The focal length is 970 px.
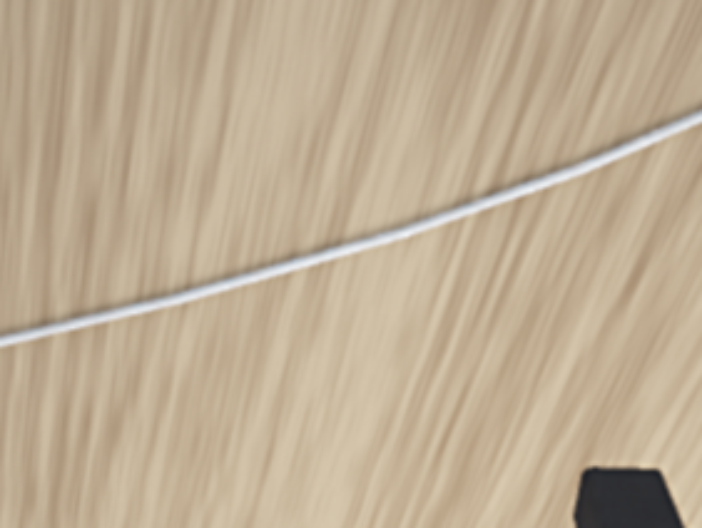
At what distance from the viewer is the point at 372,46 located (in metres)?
0.34

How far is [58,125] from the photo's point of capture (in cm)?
34.9

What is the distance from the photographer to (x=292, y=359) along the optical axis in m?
0.40

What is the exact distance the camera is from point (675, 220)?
1.228 ft
